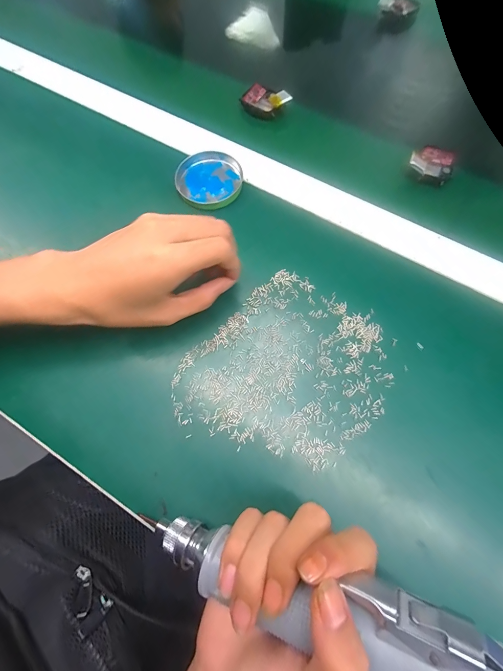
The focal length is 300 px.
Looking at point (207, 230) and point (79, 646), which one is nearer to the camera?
point (207, 230)

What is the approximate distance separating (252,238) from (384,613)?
0.898ft

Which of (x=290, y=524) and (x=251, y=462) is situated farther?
(x=251, y=462)

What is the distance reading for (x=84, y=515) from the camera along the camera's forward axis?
285 millimetres

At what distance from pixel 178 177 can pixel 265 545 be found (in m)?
0.32

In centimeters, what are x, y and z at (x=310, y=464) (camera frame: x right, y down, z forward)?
(4.4, 9.5, 22.5)

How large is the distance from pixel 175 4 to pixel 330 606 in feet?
4.97

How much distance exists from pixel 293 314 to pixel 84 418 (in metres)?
0.19

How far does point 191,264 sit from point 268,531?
0.16m

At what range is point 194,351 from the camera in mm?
255

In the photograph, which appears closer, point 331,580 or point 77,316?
point 331,580

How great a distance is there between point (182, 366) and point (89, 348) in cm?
8.1

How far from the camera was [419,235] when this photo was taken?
0.28m

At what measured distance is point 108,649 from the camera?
0.794ft

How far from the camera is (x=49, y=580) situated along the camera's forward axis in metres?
0.25

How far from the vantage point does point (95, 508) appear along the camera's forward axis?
0.959 feet

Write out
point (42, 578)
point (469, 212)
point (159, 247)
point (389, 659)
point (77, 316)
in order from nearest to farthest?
point (389, 659) → point (159, 247) → point (77, 316) → point (42, 578) → point (469, 212)

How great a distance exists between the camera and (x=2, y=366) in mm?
248

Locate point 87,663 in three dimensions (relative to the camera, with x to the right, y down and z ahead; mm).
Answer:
(-132, 263, 245)

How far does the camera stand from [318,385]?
244mm

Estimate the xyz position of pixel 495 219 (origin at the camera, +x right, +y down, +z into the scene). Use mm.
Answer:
(596, -283, 745)

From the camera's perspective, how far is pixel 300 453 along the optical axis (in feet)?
0.75

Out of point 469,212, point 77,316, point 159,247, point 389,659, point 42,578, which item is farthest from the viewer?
point 469,212
